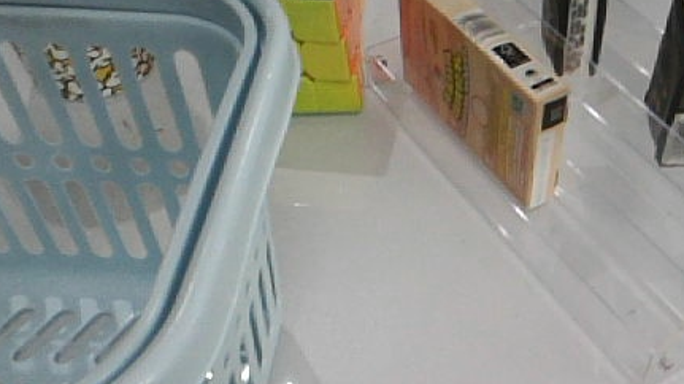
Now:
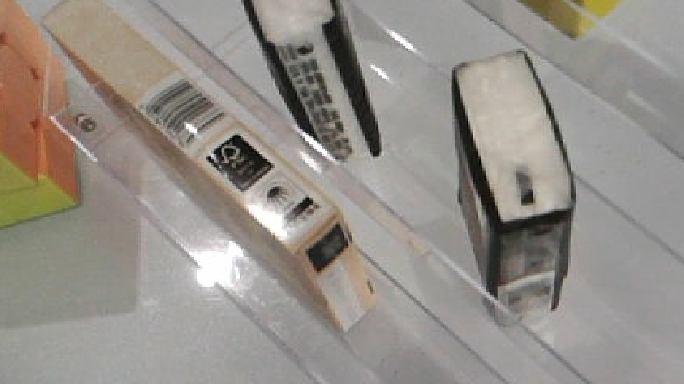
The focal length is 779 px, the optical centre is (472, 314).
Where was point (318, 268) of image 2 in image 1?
[543, 127]
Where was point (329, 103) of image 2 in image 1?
[584, 17]
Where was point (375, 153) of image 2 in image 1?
[590, 73]
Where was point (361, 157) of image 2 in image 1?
[581, 73]
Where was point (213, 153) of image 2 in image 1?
[496, 47]
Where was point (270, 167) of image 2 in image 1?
[529, 60]
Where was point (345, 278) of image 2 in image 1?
[549, 153]
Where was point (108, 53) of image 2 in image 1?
out of view
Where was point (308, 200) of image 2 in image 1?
[550, 79]
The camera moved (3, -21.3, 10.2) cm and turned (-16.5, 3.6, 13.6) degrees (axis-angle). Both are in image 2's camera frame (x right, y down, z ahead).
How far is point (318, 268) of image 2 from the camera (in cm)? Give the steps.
In image 1: (543, 127)
Lens distortion: small
Without the rotation = (543, 127) rotated by (16.5, -3.6, -13.6) degrees = (419, -140)
Disparity in y = -140 - 268 = -408 px
Pixels from centre = -140 - 314 = -454 px
Depth = (focal length × move down - pixels from centre × move ahead) / disparity = (779 × (-21.3) - (-454) × 10.2) / (-408) = (-16592.7 - (-4630.8)) / (-408) = -11961.9 / (-408) = 29.3 cm
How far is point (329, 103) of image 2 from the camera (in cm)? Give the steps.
In image 1: (584, 17)
Lens distortion: small
Without the rotation = (584, 17) rotated by (16.5, -3.6, -13.6) degrees = (435, -293)
Disparity in y = -293 - 103 = -396 px
Pixels from centre = -293 - 314 = -607 px
Depth = (focal length × move down - pixels from centre × move ahead) / disparity = (779 × (-21.3) - (-607) × 10.2) / (-396) = (-16592.7 - (-6191.4)) / (-396) = -10401.3 / (-396) = 26.3 cm
